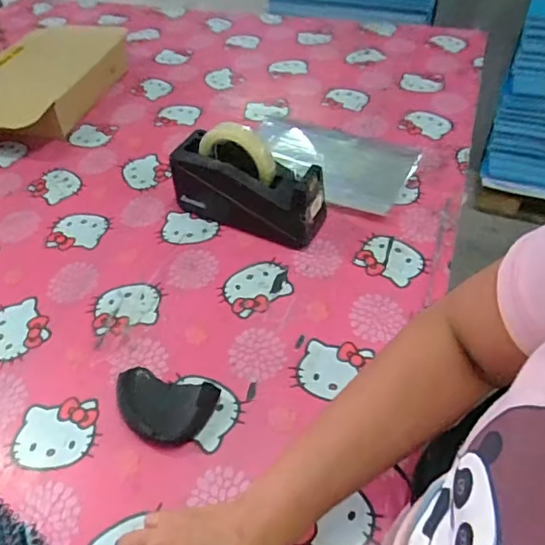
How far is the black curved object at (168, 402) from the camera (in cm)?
52.2
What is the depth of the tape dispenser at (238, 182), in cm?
69.1
